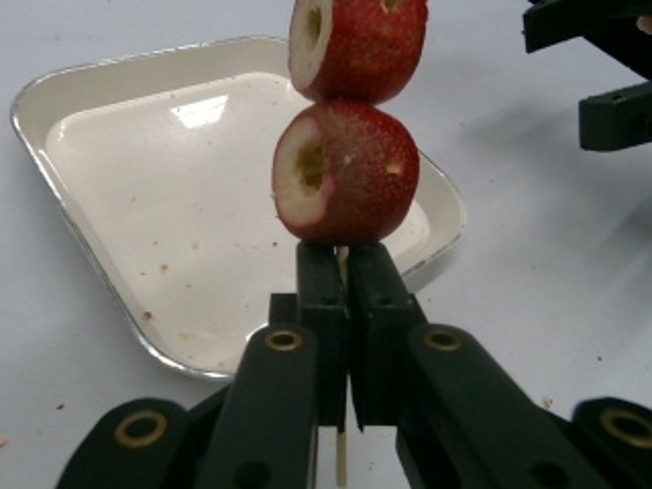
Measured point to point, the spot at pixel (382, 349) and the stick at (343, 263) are 2 cm apart.
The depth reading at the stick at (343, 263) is 9 cm.
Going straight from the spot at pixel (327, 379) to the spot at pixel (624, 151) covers 33 cm.
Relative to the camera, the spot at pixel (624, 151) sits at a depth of 32 cm.
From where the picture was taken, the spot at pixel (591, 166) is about 29 cm away.
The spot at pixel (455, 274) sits 20 cm from the camera.
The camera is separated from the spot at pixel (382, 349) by 7 cm.
